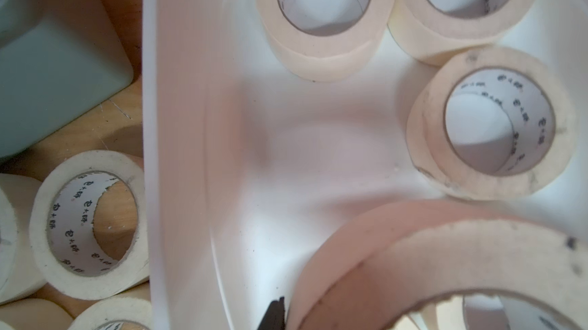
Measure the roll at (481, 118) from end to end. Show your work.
Actual size ≈ 8.0 cm
Opposite edges: (436, 73), (548, 184)
Size in the image = √((548 − 436)² + (184 − 73)²) = 158 px
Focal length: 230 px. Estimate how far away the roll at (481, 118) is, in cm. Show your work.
Distance = focal length × actual size ÷ size in the image = 230 × 8.0 ÷ 158 = 11.6 cm
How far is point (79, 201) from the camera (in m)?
0.152
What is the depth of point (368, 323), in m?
0.061
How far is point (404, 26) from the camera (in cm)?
13.0
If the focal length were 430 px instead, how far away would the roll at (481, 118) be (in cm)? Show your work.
Distance = focal length × actual size ÷ size in the image = 430 × 8.0 ÷ 158 = 21.8 cm
